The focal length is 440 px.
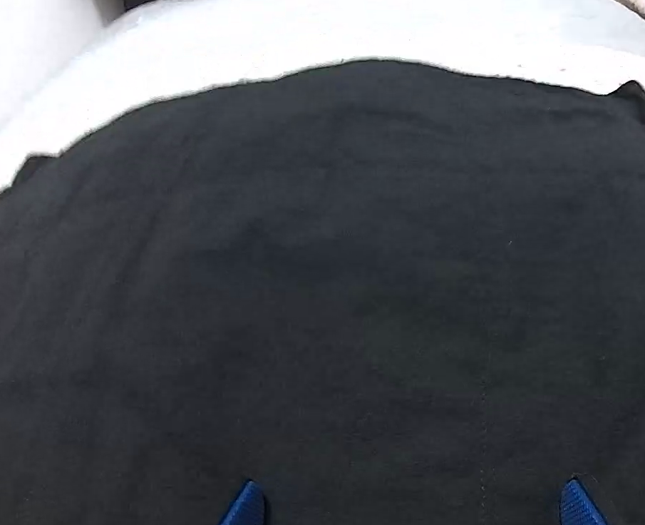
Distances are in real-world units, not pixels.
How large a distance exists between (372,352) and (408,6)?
0.571 metres

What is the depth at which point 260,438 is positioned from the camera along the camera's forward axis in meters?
0.119

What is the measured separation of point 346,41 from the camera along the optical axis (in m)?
0.433

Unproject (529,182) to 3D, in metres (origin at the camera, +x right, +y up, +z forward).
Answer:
(0.082, 0.036, 0.165)

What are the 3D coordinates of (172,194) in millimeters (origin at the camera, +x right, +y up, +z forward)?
(-72, 34, 201)

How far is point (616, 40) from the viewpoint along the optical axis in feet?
1.340

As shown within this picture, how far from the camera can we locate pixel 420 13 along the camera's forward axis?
500 millimetres

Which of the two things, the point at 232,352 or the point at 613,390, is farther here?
the point at 232,352

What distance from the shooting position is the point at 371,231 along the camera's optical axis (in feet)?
0.523

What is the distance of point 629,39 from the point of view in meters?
0.414

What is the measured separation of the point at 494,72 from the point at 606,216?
23.4 centimetres

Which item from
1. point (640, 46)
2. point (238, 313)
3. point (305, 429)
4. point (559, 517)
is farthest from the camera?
point (640, 46)

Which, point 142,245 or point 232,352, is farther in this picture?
point 142,245

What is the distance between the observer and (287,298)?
0.149 m

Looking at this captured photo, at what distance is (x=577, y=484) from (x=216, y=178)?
18.6cm

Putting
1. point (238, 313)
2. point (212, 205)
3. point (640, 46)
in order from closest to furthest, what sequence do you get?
1. point (238, 313)
2. point (212, 205)
3. point (640, 46)

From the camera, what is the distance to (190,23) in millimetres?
756

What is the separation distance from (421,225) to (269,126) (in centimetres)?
10.4

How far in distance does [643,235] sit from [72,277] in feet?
0.803

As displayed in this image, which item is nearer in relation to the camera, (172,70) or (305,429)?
(305,429)

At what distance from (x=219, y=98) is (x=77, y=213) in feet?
0.351

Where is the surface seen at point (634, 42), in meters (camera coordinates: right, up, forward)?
(0.359, 0.308, 0.406)

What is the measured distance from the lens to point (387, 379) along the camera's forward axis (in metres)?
0.123
